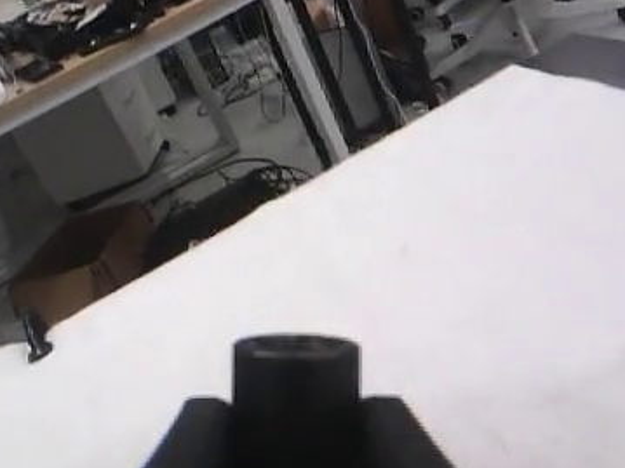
Looking through the camera, point <87, 183> is about two hundred ninety centimetres away.
In camera coordinates, point <309, 319> has a depth of sixty centimetres.
Point <268, 435> is at a depth of eleven centimetres.
For point <413, 282> versus point <77, 167>, closer to the camera is point <413, 282>.
Point <559, 425> appears at a camera distance of forty-three centimetres.
From the look of it, point <143, 77> is three hundred thirty-three centimetres from the camera.
